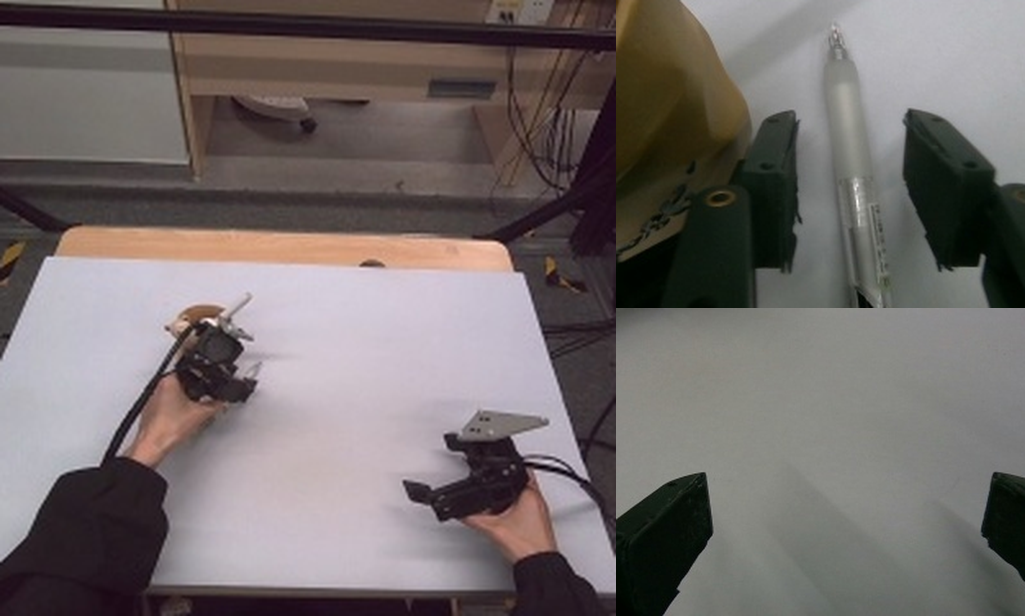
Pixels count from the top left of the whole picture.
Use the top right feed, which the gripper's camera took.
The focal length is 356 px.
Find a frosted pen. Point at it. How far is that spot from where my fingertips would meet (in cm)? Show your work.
Where the fingertips would meet: pixel (844, 143), depth ~ 11.4 cm
Frosted pen: pixel (855, 169), depth ~ 10.9 cm
Ahead = object depth - fingertip depth = 10.9 - 11.4 = -0.5 cm
Right of the fingertips ~ 0.3 cm
Down from the fingertips ~ 0.8 cm
Straight-line distance = sqrt(ahead**2 + right**2 + down**2) = sqrt((-0.5)**2 + 0.3**2 + 0.8**2) = 1.0 cm
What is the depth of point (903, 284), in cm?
10.7
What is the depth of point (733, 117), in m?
0.077
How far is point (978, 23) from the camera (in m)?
0.131
